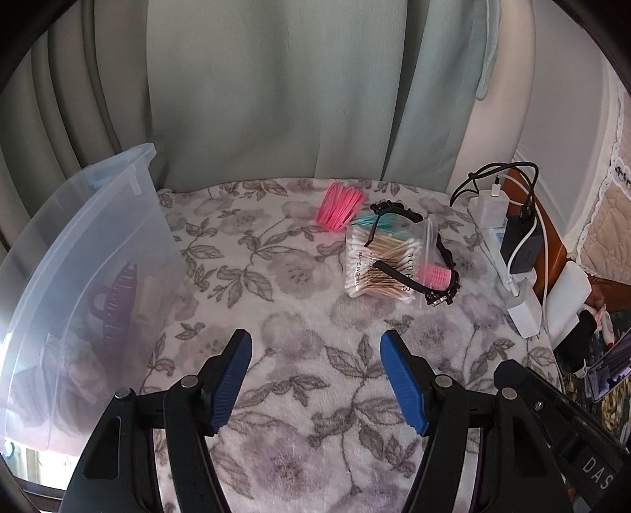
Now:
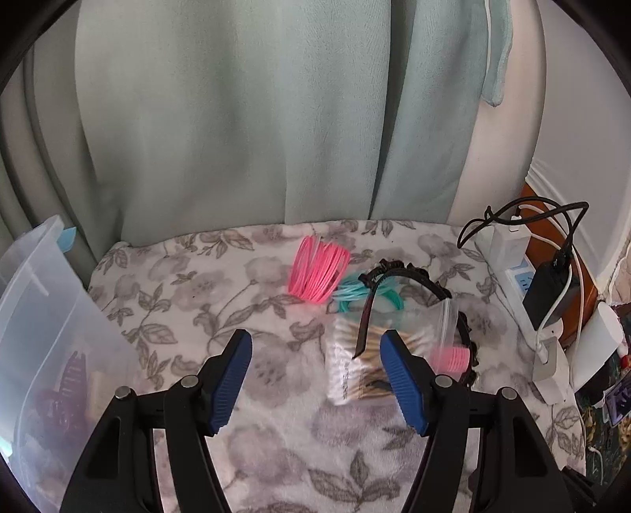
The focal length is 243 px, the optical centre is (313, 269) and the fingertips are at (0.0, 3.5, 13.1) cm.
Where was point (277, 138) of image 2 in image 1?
[314, 113]
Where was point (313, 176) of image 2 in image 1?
[340, 144]
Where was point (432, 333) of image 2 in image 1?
[419, 241]
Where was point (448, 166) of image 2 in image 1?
[445, 146]
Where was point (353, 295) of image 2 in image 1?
[365, 223]
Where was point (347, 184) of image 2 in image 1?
[365, 152]
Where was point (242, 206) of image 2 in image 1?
[281, 162]
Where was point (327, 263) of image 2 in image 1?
[347, 201]
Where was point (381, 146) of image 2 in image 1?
[392, 126]
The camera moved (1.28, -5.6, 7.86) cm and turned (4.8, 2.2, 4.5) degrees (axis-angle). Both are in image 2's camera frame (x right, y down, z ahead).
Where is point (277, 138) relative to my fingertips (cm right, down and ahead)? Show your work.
Same point in image 1: (314, 113)
Lens distortion: too large to triangulate
Depth by eye: about 22.6 cm
Right of the camera: about -3.8 cm
Down from the camera: about -13.6 cm
From the fingertips = (right, down, depth) - fingertips = (-3.8, -13.6, 22.6) - (0.0, 3.5, 13.1) = (-3.8, -17.1, 9.5) cm
Between the fingers? no
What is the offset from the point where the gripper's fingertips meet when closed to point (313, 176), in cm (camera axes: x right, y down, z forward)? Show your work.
Same point in image 1: (340, 144)
Lens distortion: too large to triangulate
Depth by eye: about 25.1 cm
Right of the camera: about 0.0 cm
Down from the camera: about -10.0 cm
From the fingertips = (right, down, depth) - fingertips = (0.0, -10.0, 25.1) - (0.0, 3.5, 13.1) = (0.0, -13.5, 12.0) cm
Between the fingers? no
